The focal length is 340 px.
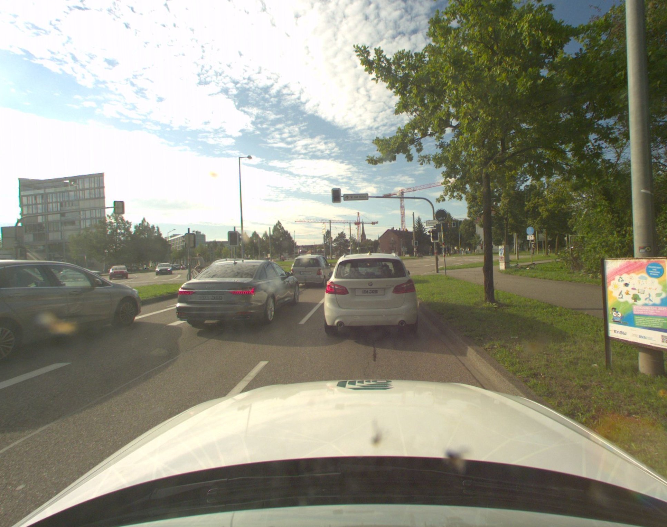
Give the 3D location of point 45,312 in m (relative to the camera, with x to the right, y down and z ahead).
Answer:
(-4.72, 0.79, 6.00)

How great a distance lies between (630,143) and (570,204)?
8.49 m

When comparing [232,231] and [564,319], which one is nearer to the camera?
[564,319]

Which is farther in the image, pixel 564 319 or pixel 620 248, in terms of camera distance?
pixel 620 248

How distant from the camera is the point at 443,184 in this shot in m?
9.89

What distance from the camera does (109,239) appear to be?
7383 centimetres

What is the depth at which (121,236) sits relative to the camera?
7129 cm

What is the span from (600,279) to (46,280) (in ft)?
28.3

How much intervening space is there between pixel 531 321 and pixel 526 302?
2.21m

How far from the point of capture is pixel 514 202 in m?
27.9

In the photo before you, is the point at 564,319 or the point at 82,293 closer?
the point at 564,319

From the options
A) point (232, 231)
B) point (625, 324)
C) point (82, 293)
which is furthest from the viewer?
point (232, 231)

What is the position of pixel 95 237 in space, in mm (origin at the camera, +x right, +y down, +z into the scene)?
(-46522, -5164, 70248)

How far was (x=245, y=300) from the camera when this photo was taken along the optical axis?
7013 mm

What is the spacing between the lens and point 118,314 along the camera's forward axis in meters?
7.79

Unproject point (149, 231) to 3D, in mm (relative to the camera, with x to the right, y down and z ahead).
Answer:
(-41865, -7380, 80695)

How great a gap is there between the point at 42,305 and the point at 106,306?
1.44 m

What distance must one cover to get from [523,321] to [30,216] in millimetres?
31990

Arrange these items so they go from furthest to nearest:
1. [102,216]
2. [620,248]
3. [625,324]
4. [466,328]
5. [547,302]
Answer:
[102,216] → [620,248] → [547,302] → [466,328] → [625,324]

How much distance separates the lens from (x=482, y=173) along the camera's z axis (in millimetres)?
7894

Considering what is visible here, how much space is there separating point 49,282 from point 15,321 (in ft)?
2.68

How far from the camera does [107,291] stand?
24.7 ft

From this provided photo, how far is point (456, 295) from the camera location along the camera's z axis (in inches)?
374
